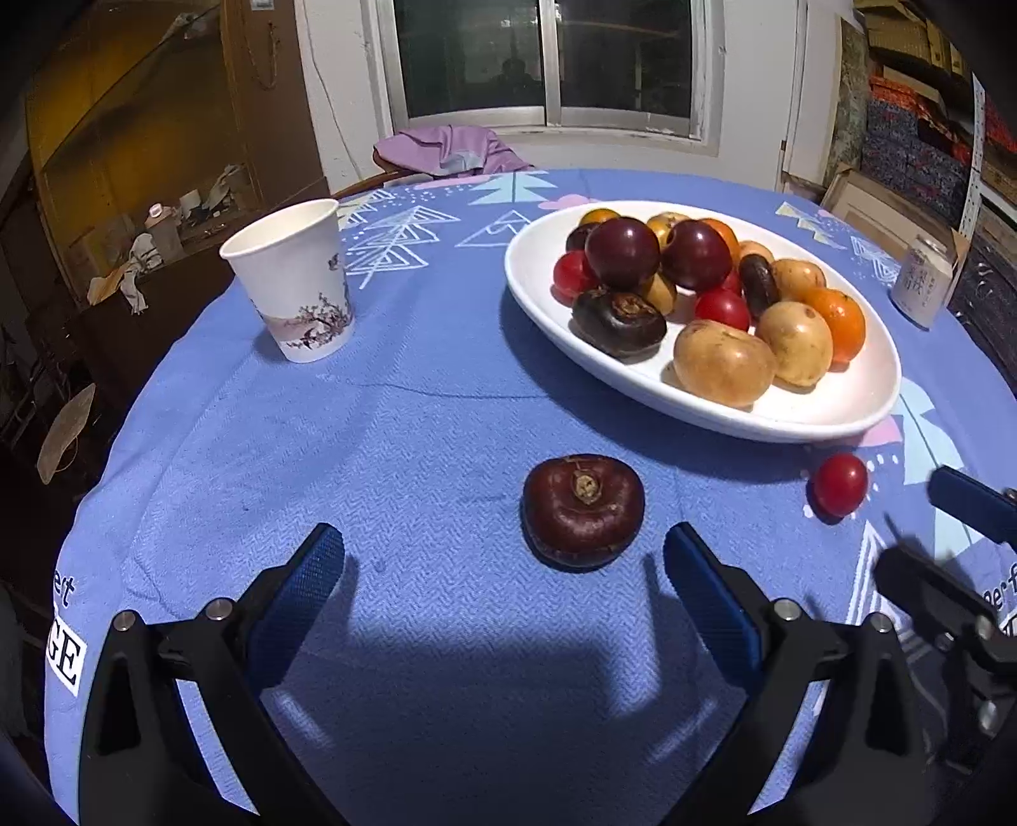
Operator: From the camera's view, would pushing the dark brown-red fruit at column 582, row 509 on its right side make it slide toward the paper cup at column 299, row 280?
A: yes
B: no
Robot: A
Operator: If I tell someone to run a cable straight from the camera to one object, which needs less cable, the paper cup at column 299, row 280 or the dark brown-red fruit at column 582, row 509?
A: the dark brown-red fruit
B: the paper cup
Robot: A
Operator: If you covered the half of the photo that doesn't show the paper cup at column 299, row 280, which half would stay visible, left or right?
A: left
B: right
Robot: A
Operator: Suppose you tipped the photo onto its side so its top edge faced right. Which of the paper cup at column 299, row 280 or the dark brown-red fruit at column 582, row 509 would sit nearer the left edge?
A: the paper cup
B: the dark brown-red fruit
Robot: B
